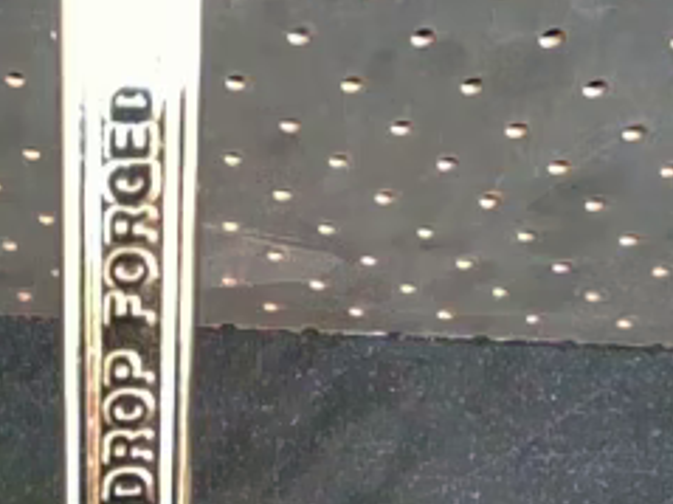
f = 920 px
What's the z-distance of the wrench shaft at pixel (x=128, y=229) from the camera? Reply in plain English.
From the viewpoint of this photo, the wrench shaft at pixel (x=128, y=229) is 2.9 inches away.
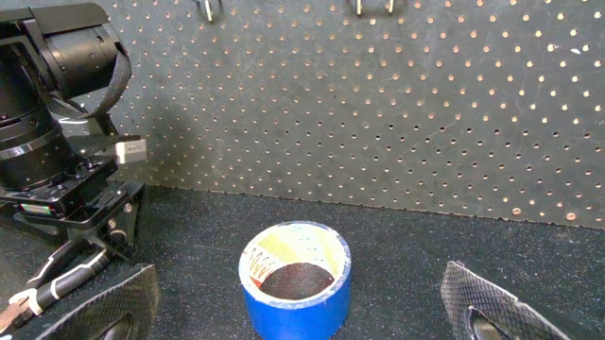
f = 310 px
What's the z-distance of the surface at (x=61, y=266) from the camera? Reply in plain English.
From the viewpoint of this photo, the surface at (x=61, y=266) is 12.2 inches away.
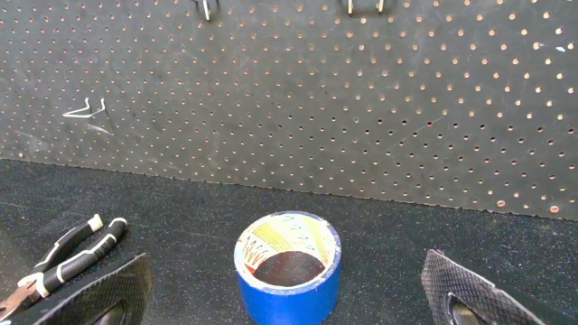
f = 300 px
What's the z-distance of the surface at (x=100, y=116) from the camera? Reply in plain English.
From the viewpoint of this photo, the surface at (x=100, y=116) is 16.8 inches away.
